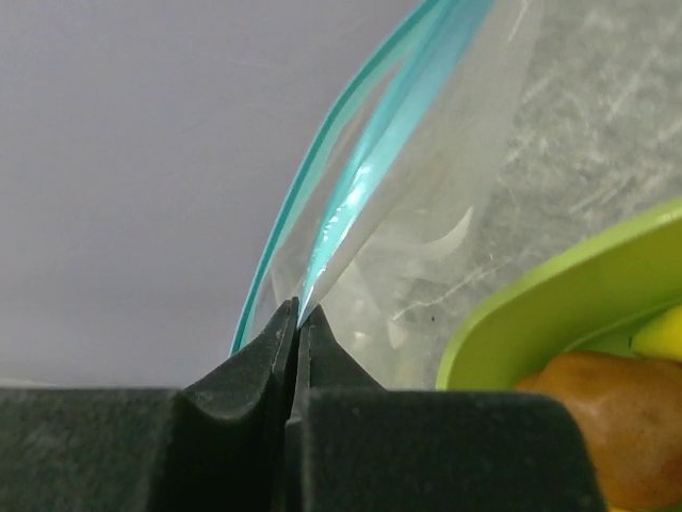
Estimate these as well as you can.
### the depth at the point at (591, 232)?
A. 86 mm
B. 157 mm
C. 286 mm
C.

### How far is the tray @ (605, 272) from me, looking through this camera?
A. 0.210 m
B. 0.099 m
A.

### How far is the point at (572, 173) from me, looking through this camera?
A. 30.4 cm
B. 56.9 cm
A.

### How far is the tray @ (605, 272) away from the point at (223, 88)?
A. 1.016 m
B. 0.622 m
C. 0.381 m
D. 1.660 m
C.

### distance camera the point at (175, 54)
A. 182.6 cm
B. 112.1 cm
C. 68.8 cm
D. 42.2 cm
D.

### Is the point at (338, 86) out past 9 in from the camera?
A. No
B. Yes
B.

